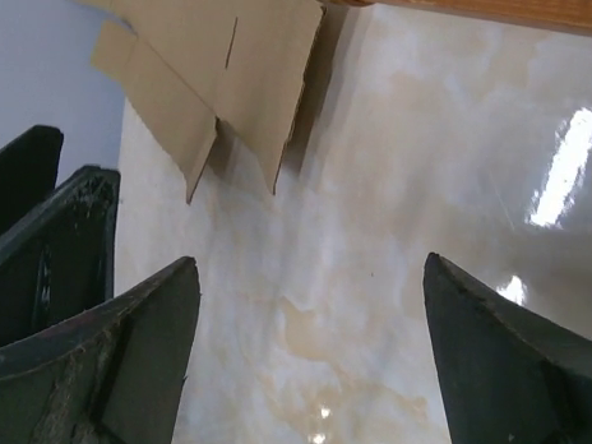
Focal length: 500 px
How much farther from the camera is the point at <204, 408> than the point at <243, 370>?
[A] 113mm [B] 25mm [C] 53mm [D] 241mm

C

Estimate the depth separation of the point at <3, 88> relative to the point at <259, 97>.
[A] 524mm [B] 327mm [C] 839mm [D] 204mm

D

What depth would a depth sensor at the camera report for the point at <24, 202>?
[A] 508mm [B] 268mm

B

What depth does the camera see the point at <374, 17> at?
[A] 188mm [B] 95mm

A

